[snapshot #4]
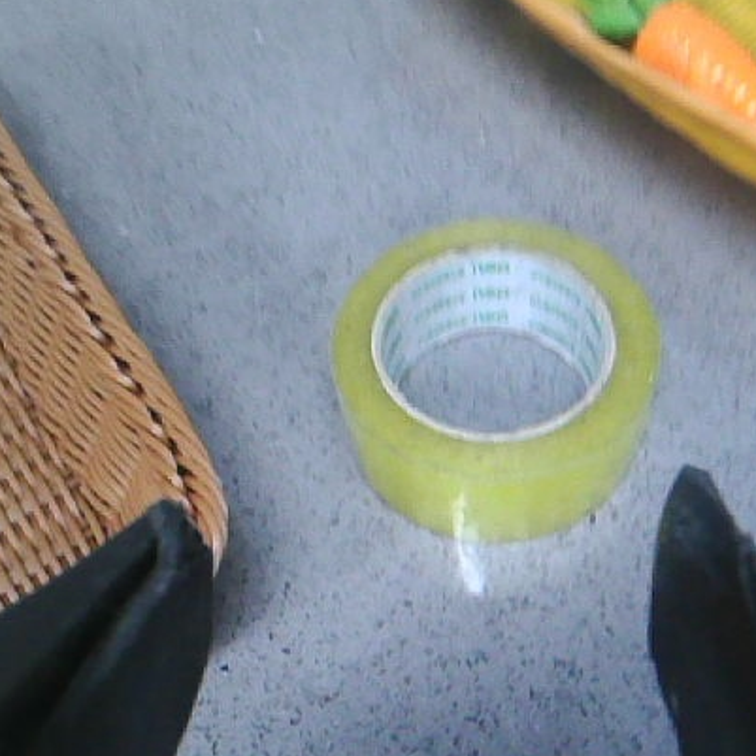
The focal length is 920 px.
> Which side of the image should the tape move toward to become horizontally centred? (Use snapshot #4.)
left
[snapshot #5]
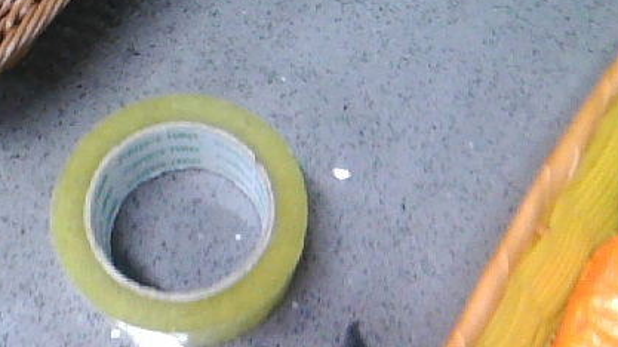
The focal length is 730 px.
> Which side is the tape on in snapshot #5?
left
